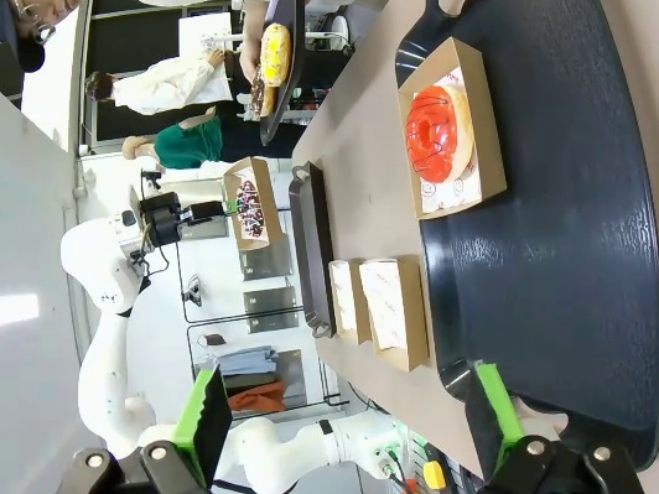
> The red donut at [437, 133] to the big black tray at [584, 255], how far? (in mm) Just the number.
173
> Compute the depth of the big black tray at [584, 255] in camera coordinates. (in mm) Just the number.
274
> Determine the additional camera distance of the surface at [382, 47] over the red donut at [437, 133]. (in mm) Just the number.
180
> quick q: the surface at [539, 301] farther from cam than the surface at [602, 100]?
Yes
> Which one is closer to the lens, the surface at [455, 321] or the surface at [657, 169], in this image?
surface at [657, 169]
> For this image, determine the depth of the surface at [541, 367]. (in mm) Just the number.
327
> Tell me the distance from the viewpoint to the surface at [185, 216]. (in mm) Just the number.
738
